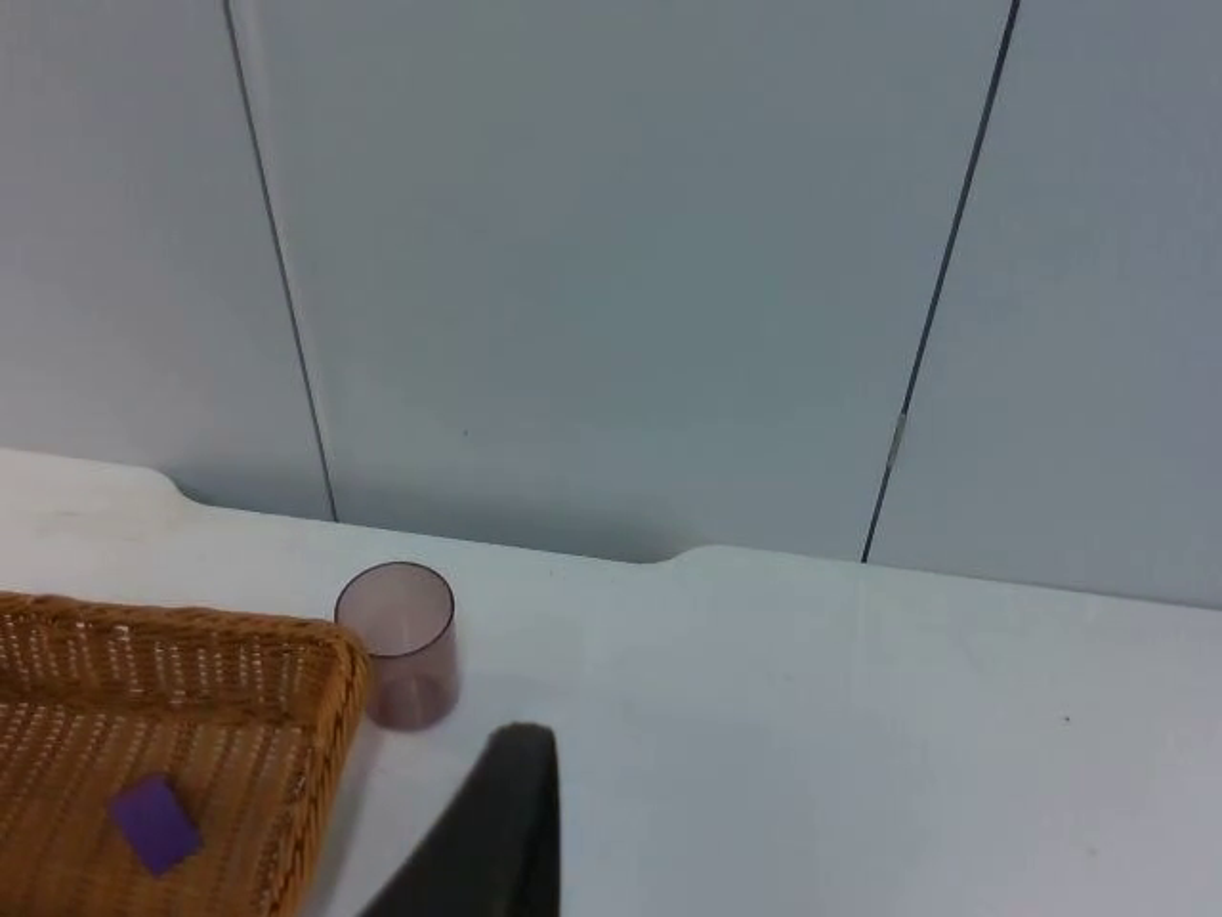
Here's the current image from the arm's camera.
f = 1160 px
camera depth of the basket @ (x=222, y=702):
28 in
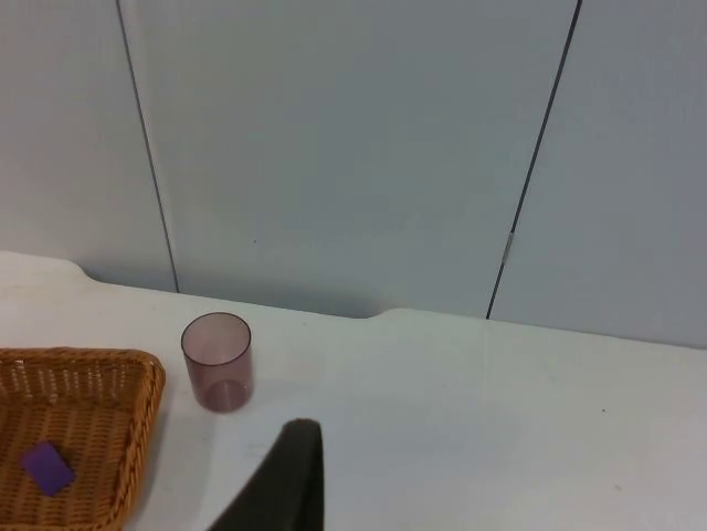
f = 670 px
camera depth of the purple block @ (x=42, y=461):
25 in
